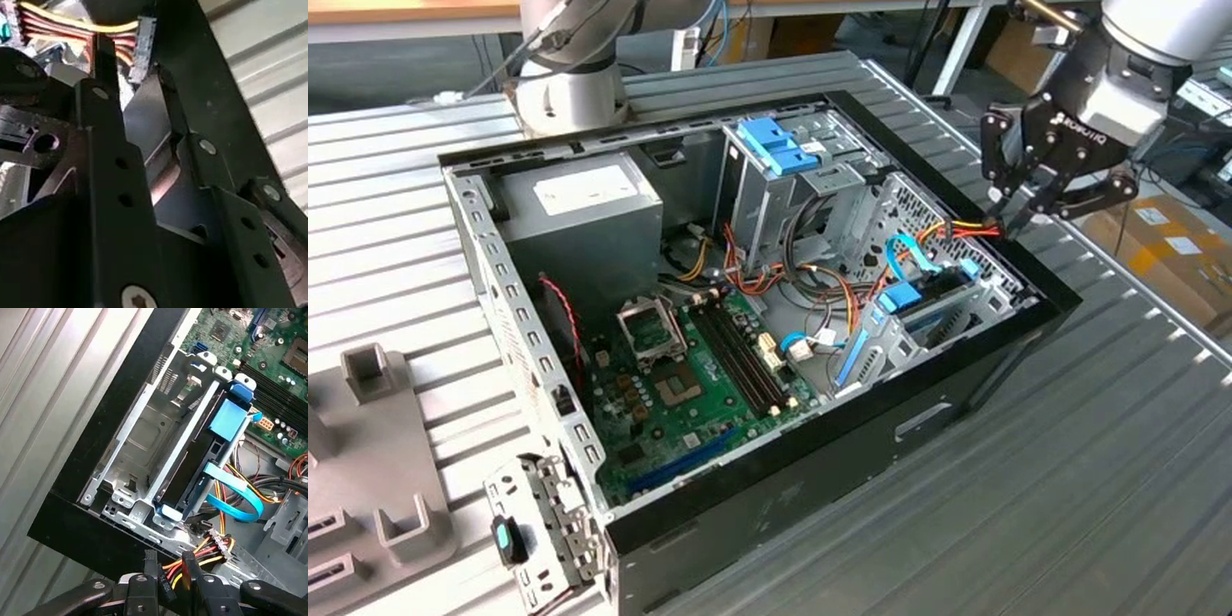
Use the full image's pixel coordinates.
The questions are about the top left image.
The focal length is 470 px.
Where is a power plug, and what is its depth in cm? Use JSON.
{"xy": [142, 40], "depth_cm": 15.3}
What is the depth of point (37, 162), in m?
0.11
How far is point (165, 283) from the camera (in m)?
0.07
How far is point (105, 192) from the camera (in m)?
0.08
